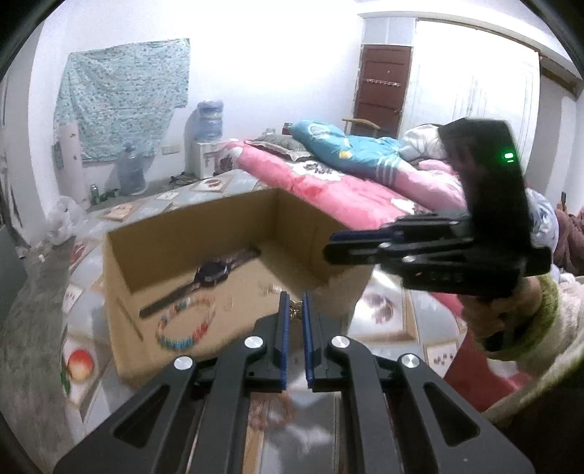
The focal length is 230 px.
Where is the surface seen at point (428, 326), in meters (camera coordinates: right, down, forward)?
(0.215, 0.129, 0.292)

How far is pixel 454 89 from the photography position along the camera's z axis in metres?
1.563

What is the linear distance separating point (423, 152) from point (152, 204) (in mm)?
1198

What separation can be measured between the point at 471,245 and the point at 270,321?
13.7 centimetres

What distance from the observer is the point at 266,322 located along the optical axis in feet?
0.315

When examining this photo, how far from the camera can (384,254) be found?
0.142m

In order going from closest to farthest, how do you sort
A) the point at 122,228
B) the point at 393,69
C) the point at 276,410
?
the point at 276,410 < the point at 122,228 < the point at 393,69

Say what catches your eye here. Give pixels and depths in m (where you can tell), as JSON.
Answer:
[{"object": "pink bead bracelet", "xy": [272, 414]}, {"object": "open cardboard box", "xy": [117, 277], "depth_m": 0.220}, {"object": "multicoloured bead bracelet", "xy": [184, 330]}, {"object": "pink-covered bed", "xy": [350, 193], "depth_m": 0.608}, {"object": "dark wristwatch", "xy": [212, 274], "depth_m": 0.325}]

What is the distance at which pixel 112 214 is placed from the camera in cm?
45.0

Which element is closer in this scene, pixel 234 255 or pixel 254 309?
pixel 254 309

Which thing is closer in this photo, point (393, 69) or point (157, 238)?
point (157, 238)

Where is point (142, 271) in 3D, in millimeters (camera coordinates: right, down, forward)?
(-226, 39, 284)

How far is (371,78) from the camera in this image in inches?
89.41

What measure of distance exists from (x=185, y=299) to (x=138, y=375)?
0.625ft

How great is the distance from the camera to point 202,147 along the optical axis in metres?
1.753

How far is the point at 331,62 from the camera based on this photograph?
2093 mm

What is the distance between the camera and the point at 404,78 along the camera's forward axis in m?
1.948

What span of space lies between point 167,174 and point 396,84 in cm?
287.2
